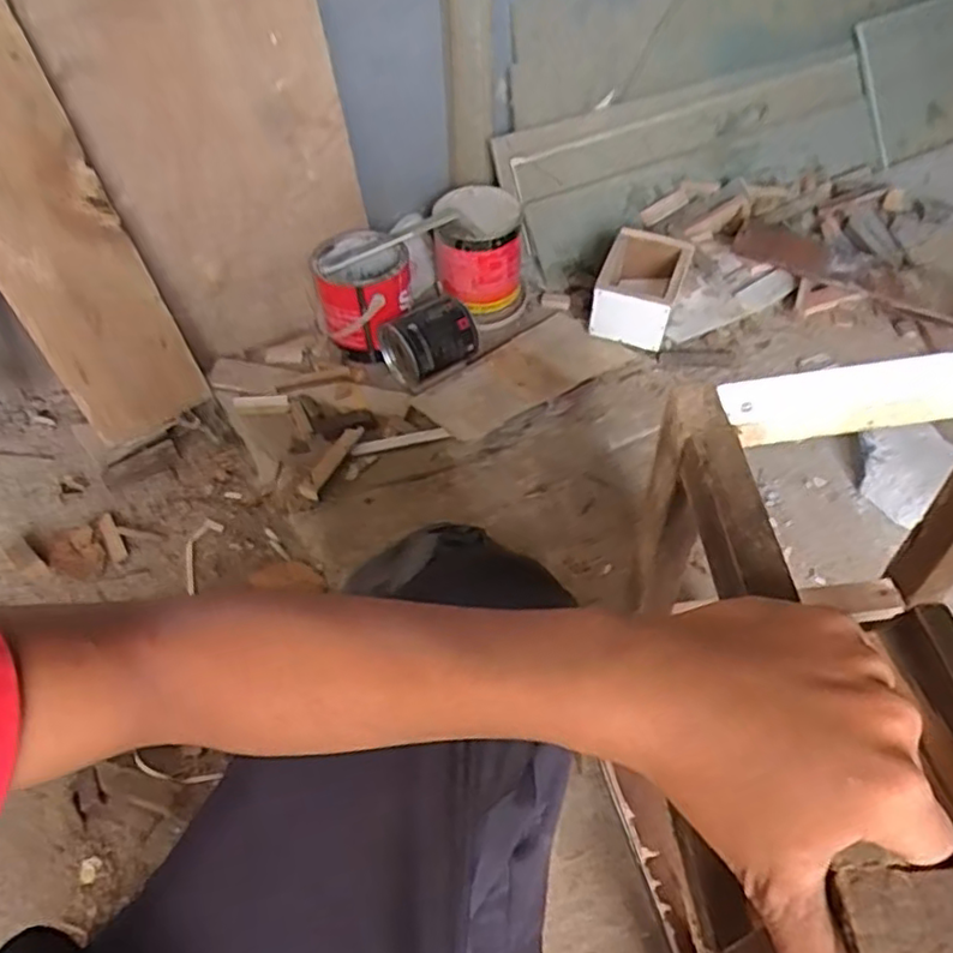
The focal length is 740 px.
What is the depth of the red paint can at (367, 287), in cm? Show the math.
Edges: (365, 229), (365, 361)
True size ≈ 21.7 cm
Apparent size = 361 − 229 = 132 px
Distance from the camera = focal length × true size / apparent size = 740 × 21.7 / 132 = 121.7 cm
